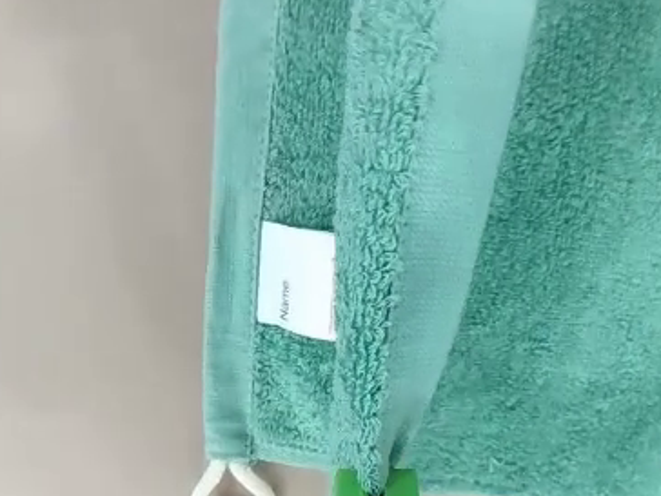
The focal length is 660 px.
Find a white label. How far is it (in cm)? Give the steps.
Location: (296, 278)
Edge pixels: (295, 333), (300, 230)
Span in pixels = √((300 − 295)² + (333 − 230)²) = 103 px
Real span ≈ 3.2 cm
Depth = focal length × real span / span in pixels = 660 × 3.2 / 103 = 20.5 cm
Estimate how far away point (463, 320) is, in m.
0.19
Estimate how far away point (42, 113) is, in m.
0.19
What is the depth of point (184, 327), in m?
0.21
